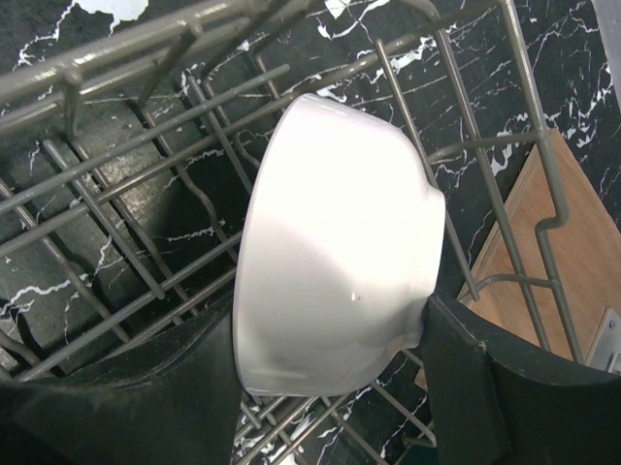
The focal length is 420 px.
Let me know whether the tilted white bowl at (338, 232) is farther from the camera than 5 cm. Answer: yep
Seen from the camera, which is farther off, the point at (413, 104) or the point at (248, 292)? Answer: the point at (413, 104)
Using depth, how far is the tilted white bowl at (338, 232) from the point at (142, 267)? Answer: 11.3 cm
